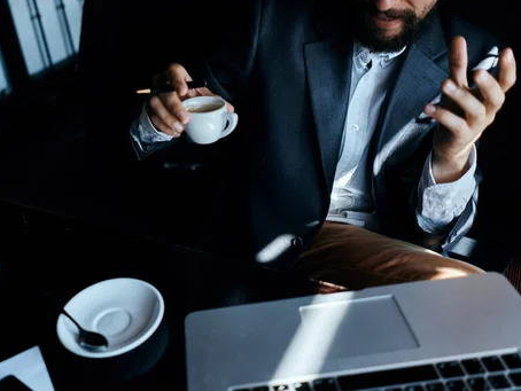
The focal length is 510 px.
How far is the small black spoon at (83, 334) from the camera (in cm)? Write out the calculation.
Edges: (60, 312), (108, 345)
True span across the view ~ 8.4 cm
Apparent span = sqrt((108 - 60)**2 + (345 - 312)**2) = 58 px
Depth = focal length * true span / apparent span = 510 * 8.4 / 58 = 73.9 cm
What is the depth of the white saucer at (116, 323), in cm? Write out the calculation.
Edges: (57, 318), (163, 318)
True span across the view ~ 16.1 cm
Apparent span = 163 - 57 = 106 px
Depth = focal length * true span / apparent span = 510 * 16.1 / 106 = 77.5 cm
